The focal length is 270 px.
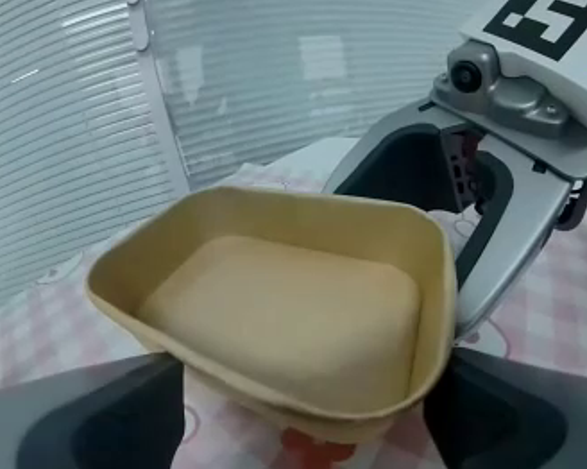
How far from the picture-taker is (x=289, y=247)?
166 millimetres

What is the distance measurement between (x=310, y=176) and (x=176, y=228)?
30.4 centimetres

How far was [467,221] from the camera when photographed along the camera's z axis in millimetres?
253

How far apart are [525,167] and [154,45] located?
63.3 centimetres

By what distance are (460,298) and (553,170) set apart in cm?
7.1

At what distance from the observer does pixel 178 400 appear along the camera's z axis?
7.3 cm

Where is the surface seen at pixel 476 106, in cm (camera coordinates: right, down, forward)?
(9.6, -6.7, 11.5)

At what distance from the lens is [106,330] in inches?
7.73

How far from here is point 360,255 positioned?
0.490 feet

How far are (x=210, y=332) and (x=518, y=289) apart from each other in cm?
21.4

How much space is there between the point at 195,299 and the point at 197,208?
0.160 ft

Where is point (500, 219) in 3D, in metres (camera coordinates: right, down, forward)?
(0.083, -0.005, 0.092)

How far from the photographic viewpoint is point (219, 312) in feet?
0.39

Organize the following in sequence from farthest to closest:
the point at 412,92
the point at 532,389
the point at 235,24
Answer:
the point at 412,92
the point at 235,24
the point at 532,389

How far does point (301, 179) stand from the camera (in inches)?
15.89

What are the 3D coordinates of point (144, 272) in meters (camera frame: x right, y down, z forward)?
(-0.074, 0.019, 0.125)

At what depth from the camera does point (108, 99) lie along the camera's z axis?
470mm

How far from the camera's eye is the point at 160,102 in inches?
19.55

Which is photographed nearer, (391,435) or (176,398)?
(176,398)

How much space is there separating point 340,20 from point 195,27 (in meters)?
0.33

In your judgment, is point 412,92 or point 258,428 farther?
point 412,92

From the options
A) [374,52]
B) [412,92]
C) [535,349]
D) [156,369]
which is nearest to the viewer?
[156,369]

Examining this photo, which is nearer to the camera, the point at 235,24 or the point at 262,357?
the point at 262,357
